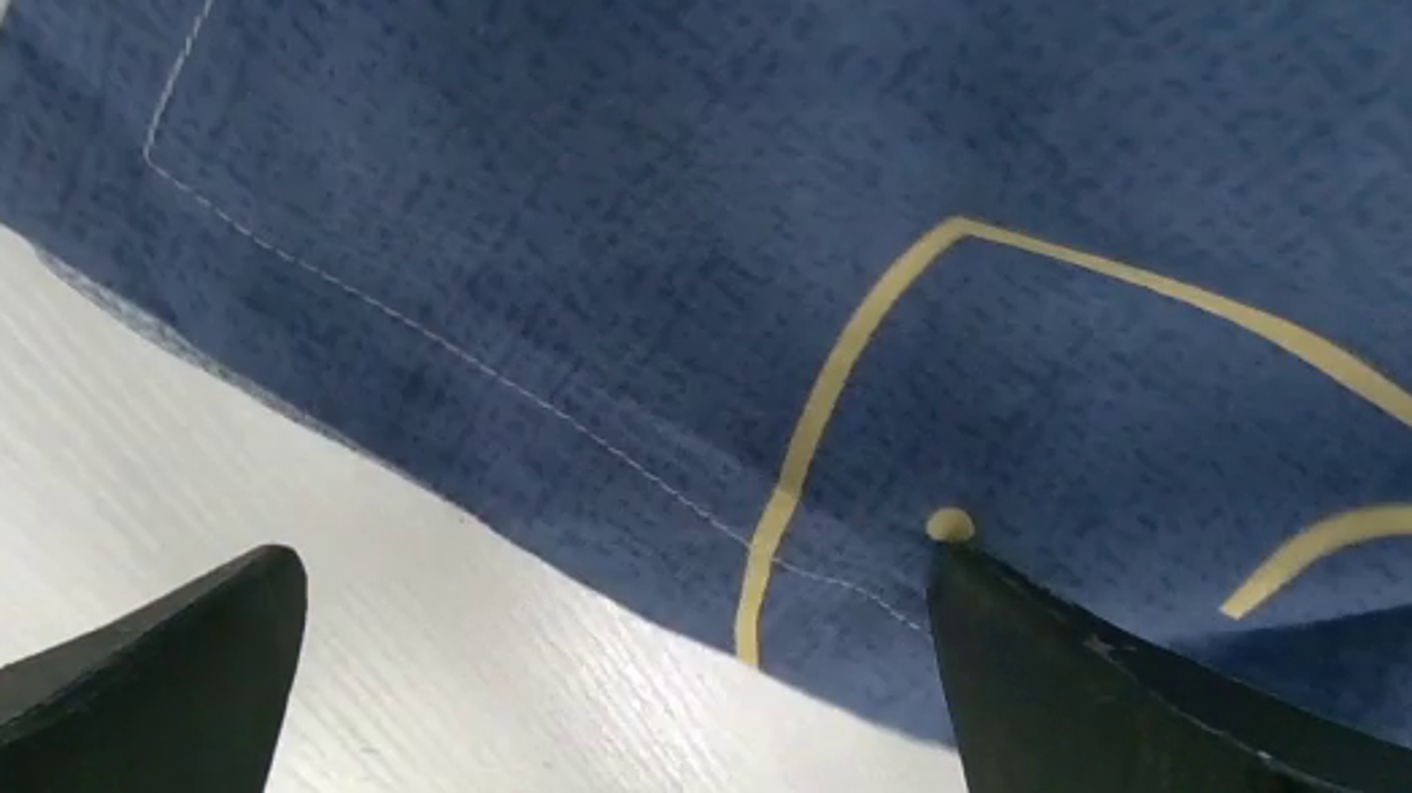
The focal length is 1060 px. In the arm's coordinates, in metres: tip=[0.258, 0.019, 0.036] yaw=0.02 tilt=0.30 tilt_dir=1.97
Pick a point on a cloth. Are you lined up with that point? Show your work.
Cloth: at (751, 168)
Going straight down, the gripper lands at: (625, 492)
Error right in the image ≈ 0.015 m
Error up in the image ≈ 0.052 m
Image right, in the arm's axes = (cos(yaw), sin(yaw)) = (cos(0.02), sin(0.02)) = (1.000, 0.020)
Image up, in the arm's axes = (-sin(yaw), cos(yaw)) = (-0.020, 1.000)
Move = error right · image right + error up · image up = 0.015 · (1.000, 0.020) + 0.052 · (-0.020, 1.000) = (0.014, 0.052) m
Goal = tip + move = (0.258, 0.019) + (0.014, 0.052) = (0.272, 0.071) m
Distance to move = √(0.014² + 0.052²) = 0.054 m
Lined up (within 0.02 m)? 0.054 ≥ 0.02, so no
